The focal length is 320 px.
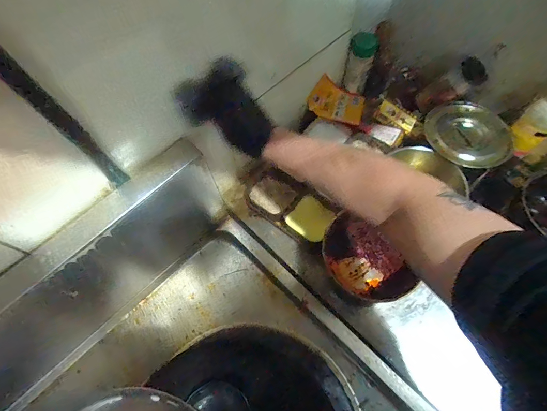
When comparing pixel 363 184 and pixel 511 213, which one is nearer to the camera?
pixel 363 184

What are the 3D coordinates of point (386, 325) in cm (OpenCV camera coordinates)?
(23.2, 24.6, 65.4)

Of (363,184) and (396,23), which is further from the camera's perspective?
(396,23)

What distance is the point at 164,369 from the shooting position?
551 millimetres

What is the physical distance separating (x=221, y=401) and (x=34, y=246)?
39.6cm

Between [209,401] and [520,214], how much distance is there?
756mm

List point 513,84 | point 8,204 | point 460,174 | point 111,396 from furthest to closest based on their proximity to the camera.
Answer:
point 513,84, point 460,174, point 8,204, point 111,396

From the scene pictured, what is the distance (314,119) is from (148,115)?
0.446m

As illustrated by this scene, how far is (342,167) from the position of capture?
1.371 ft

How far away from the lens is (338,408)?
558mm

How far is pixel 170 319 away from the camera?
700 millimetres

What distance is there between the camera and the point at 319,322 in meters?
0.661

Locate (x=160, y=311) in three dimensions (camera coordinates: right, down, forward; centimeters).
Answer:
(-25.0, 23.4, 70.7)

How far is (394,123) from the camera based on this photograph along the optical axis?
795 millimetres

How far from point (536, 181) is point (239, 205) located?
2.127 ft

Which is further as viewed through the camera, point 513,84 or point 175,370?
point 513,84

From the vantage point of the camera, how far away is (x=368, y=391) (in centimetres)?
62.4

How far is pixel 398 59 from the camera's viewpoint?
83.6 cm

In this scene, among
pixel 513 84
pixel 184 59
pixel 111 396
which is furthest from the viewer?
pixel 513 84

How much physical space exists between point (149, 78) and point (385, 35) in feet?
2.073

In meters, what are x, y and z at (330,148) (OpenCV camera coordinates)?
(0.077, -0.078, 0.437)

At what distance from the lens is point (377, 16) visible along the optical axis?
809mm

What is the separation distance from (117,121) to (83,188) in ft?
0.384
